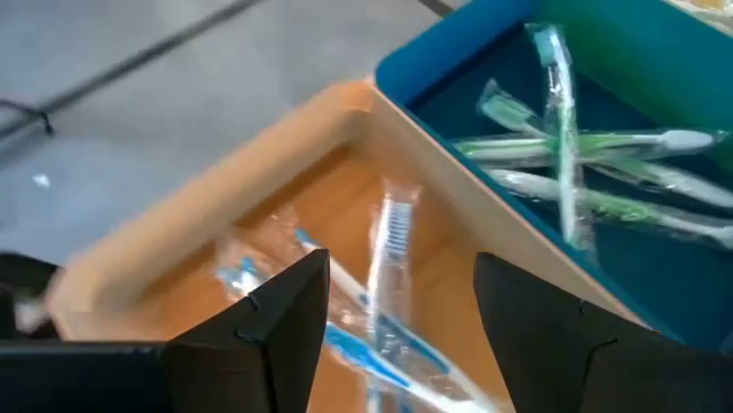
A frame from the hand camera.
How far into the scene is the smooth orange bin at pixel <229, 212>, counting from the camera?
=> 227 mm.
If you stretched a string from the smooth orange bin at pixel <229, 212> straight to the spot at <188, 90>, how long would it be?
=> 1385 mm.
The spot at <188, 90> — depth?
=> 1393 mm.
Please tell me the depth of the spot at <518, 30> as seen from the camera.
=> 296 mm.
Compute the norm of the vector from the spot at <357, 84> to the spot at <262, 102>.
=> 1253 mm.
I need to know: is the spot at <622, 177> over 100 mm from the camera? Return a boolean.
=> True
